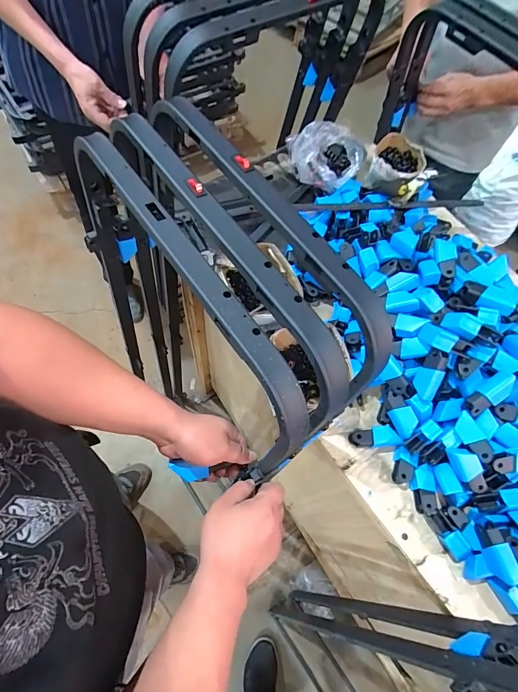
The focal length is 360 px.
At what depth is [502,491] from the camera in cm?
57.4

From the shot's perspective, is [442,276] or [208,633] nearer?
[208,633]

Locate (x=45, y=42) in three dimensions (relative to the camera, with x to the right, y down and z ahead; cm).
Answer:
(-41.8, -58.0, 74.5)

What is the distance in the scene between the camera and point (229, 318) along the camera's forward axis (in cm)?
34.8

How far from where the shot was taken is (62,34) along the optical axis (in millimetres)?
848

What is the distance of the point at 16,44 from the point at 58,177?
0.936 meters

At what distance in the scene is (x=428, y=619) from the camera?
0.551 metres

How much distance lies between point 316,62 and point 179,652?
119.1 centimetres

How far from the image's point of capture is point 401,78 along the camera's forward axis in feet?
2.888

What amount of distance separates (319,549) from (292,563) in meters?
0.127

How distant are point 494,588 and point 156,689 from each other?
21.52 inches

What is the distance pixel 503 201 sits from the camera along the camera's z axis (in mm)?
1875

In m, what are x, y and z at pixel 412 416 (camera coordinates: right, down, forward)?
(0.265, 0.127, 0.621)

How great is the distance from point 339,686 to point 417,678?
239mm

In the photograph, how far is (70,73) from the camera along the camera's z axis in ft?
2.469

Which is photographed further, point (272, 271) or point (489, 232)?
point (489, 232)

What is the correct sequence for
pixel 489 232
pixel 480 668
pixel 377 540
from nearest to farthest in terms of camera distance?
pixel 480 668 → pixel 377 540 → pixel 489 232

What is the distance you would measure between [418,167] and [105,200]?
2.365ft

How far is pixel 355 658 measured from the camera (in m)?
1.077

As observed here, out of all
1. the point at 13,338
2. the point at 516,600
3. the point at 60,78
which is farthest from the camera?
the point at 60,78

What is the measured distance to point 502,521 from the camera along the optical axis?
0.576 meters

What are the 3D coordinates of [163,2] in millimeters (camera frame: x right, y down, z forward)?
(-156, -539, 630)

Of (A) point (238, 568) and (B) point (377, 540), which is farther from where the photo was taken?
(B) point (377, 540)
